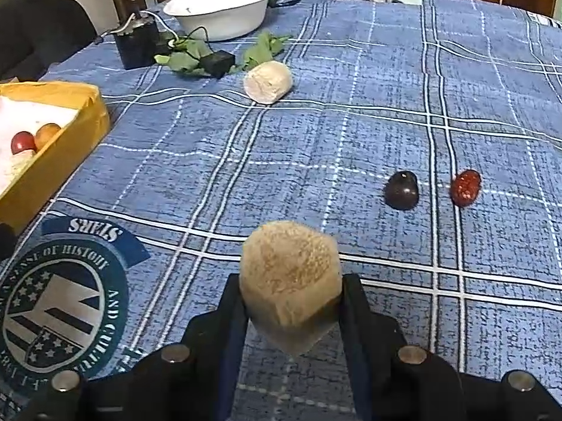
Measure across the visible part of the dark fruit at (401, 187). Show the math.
True size ≈ 2.3 cm
Endpoints: (401, 171), (401, 210)
Size in the image = 210 - 171 = 39 px
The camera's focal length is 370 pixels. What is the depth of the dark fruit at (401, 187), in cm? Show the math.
Distance from the camera = focal length * true size / size in the image = 370 * 2.3 / 39 = 21.8 cm
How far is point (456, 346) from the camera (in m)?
0.148
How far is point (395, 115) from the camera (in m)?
0.274
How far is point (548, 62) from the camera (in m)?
0.328
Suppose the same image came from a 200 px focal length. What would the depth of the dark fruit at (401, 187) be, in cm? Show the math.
Distance from the camera = focal length * true size / size in the image = 200 * 2.3 / 39 = 11.8 cm
